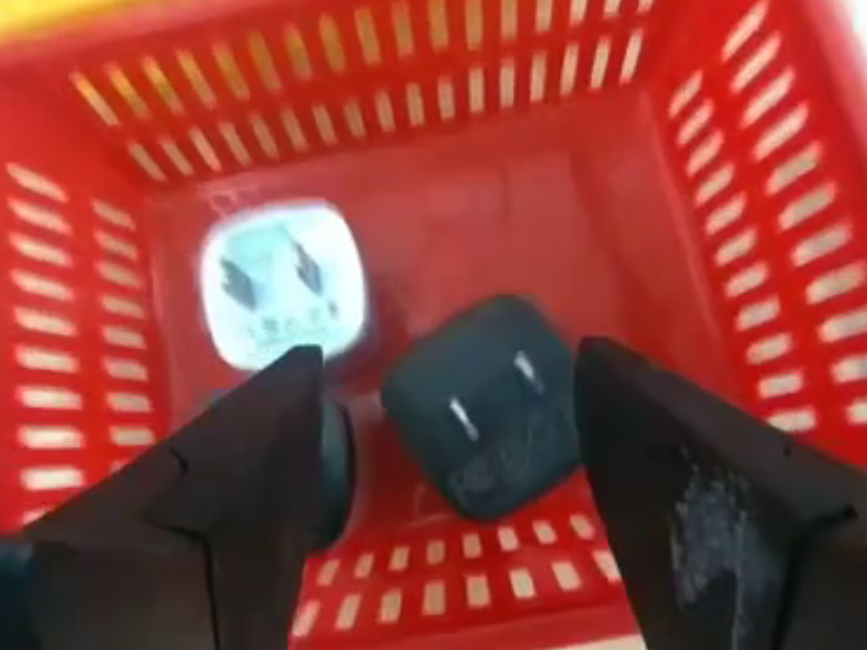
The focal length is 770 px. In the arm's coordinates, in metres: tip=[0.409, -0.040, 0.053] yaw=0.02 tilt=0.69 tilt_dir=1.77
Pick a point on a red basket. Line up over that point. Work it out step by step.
Red basket: pixel (759, 276)
Going straight down, the gripper lands at: (464, 386)
Offset right in the picture ≈ 0.057 m
Offset up in the picture ≈ 0.023 m
Picture right, in the arm's axes = (cos(yaw), sin(yaw)) = (cos(0.02), sin(0.02)) = (1.000, 0.020)
Picture up, in the arm's axes = (-sin(yaw), cos(yaw)) = (-0.020, 1.000)
Move = offset right × picture right + offset up × picture up = 0.057 × (1.000, 0.020) + 0.023 × (-0.020, 1.000) = (0.057, 0.024) m
Goal = tip + move = (0.409, -0.040) + (0.057, 0.024) = (0.466, -0.016) m
Distance to move = √(0.057² + 0.024²) = 0.062 m
Lined up to begin with (within 0.02 m)? 0.062 ≥ 0.02, so no
